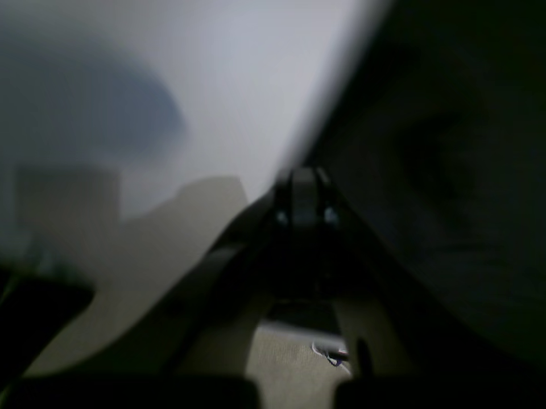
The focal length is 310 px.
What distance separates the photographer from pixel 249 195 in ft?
0.56

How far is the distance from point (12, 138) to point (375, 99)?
19.3 centimetres

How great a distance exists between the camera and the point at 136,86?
16.7 cm

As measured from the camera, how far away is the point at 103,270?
18.2cm

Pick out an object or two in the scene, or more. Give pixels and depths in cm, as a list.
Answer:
- pale table (249, 73): 16.3 cm
- shirt (500, 198): 17.3 cm

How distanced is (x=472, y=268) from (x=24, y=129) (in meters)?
0.27

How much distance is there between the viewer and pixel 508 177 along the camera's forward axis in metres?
0.17

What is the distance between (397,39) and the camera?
0.516 ft

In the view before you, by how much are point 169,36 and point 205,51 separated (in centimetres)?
1.9

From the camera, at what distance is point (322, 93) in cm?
16.3

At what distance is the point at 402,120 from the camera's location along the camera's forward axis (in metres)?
0.16

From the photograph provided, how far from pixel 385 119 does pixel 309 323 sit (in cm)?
12.5

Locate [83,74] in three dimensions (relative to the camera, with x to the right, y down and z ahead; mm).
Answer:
(-96, -67, 167)

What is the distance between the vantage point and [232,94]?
0.17m

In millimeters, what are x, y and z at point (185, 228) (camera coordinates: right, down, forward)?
(-48, 13, 176)
